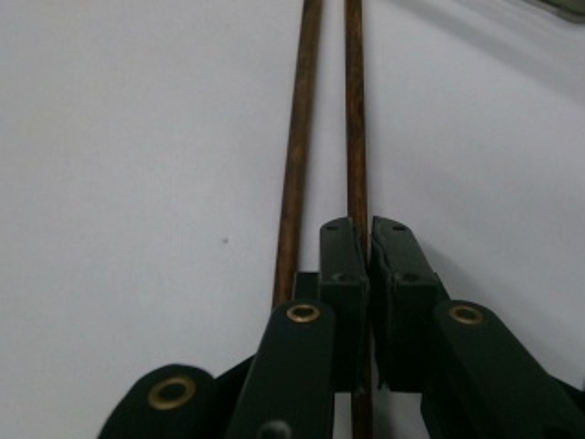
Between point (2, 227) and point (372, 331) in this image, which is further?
point (2, 227)

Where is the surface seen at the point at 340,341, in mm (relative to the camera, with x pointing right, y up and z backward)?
(9, -22, -73)

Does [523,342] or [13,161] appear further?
[13,161]

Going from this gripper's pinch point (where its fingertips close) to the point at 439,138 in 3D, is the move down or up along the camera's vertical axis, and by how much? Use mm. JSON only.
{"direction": "up", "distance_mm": 33}

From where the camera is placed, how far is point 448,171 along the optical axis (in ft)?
0.390

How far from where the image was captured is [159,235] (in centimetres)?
12.6

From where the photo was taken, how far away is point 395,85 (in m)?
0.134

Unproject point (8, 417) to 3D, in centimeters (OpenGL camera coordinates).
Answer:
(-7.6, -5.3, -11.2)

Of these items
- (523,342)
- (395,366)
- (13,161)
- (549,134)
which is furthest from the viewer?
(13,161)

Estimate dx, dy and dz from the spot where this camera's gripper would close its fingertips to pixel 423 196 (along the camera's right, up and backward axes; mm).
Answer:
(22, 13, -6)

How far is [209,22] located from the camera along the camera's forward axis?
0.158 meters

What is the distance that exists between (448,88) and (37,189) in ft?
0.468

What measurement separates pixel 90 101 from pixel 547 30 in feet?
0.548

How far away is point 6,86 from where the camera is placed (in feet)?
0.525

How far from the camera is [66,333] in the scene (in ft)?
0.388

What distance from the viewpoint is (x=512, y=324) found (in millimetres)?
100

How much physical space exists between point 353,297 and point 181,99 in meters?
0.106

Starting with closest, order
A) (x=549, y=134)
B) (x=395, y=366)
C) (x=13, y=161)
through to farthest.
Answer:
(x=395, y=366) < (x=549, y=134) < (x=13, y=161)

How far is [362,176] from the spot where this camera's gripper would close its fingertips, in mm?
23

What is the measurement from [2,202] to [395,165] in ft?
0.428

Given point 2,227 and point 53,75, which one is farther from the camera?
point 53,75

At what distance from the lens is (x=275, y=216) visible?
4.78 inches

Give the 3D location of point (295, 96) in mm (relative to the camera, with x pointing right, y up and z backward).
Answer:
(1, 42, -136)

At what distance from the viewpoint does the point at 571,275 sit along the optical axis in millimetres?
102

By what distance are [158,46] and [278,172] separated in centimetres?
7.6

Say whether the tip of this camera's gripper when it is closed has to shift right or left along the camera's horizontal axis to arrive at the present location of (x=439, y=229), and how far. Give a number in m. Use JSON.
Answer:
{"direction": "right", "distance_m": 0.026}

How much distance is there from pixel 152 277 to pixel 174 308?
12 millimetres
